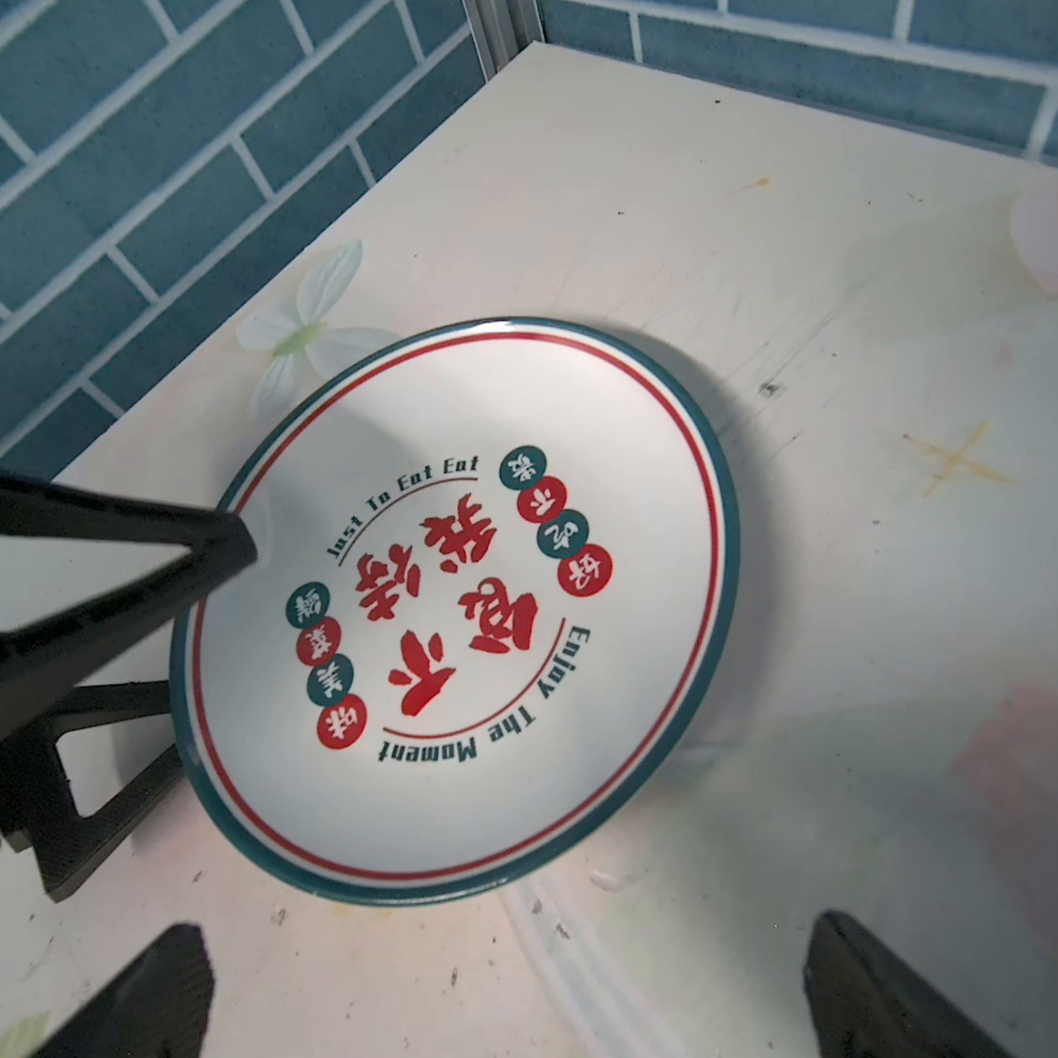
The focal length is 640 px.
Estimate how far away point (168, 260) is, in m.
0.379
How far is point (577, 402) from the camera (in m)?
0.230
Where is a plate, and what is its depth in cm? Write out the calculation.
Position in the image: (441, 680)
Edges: (353, 901), (562, 322)
Size in the image = sqrt((562 - 353)**2 + (901 - 322)**2) = 616 px
True size ~ 19.3 cm
Depth = focal length * true size / size in the image = 640 * 19.3 / 616 = 20.1 cm
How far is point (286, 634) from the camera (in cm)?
23.7
